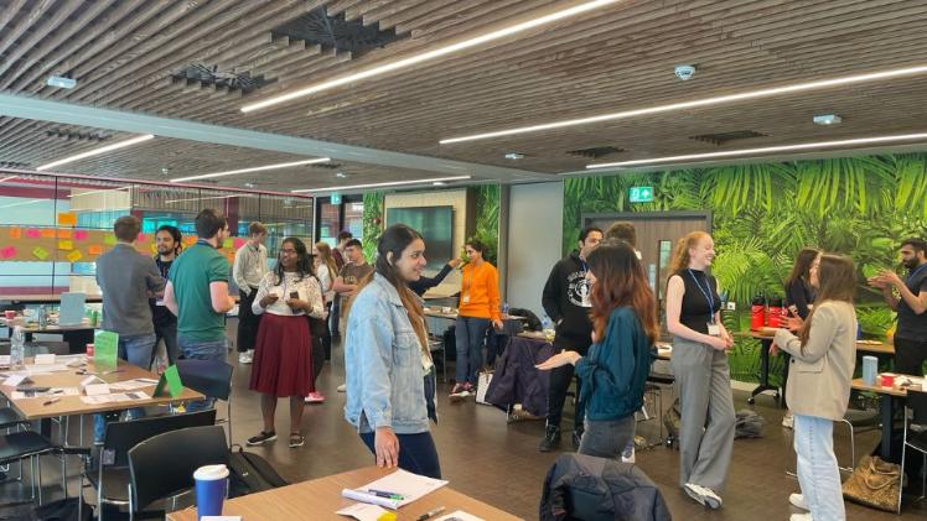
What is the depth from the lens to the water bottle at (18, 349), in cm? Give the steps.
Edge pixels: (17, 325), (16, 368)
Physical span parallel to the image plane ≈ 27.0 cm
Span in pixels = √((17 − 16)² + (368 − 325)²) = 43 px
Focal length ≈ 680 px
Depth = focal length × physical span ÷ span in pixels = 680 × 27.0 ÷ 43 = 427.0 cm
